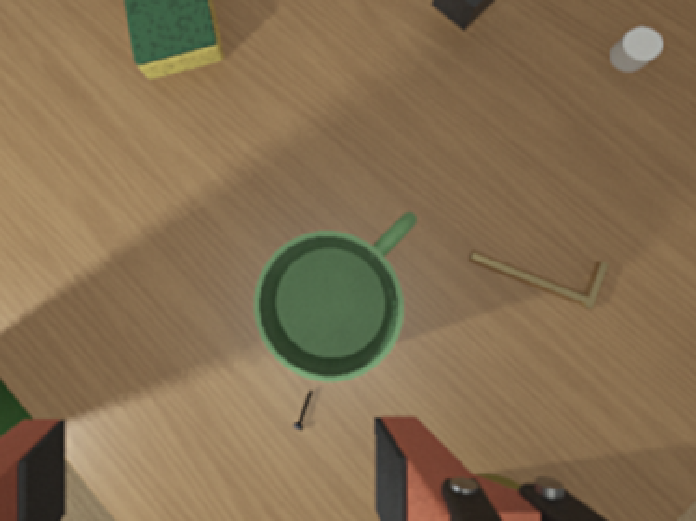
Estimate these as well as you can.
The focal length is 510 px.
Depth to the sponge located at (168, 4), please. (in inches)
14.3 in
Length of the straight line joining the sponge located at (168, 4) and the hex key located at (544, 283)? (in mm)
341 mm
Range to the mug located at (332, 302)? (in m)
0.379 m
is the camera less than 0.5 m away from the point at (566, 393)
yep
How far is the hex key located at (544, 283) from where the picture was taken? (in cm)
38.0 cm
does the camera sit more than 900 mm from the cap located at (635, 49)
nope
